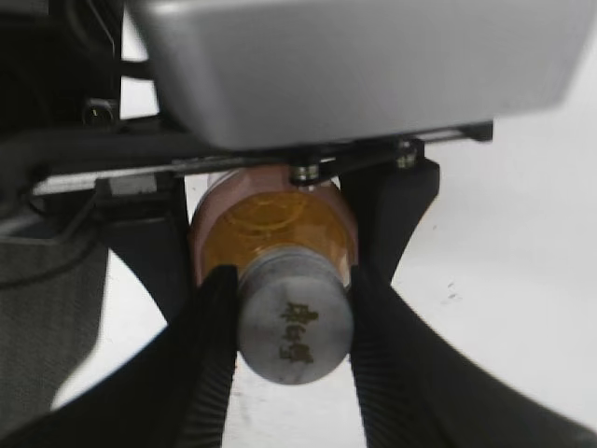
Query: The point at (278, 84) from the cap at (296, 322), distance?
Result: Approximately 6.0 centimeters
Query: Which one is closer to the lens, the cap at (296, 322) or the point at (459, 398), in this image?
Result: The point at (459, 398)
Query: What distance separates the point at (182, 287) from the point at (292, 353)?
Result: Approximately 5.5 centimeters
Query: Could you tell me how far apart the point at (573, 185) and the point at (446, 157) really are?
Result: Approximately 10.6 centimeters
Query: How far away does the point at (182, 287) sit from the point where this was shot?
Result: Approximately 14.7 centimeters
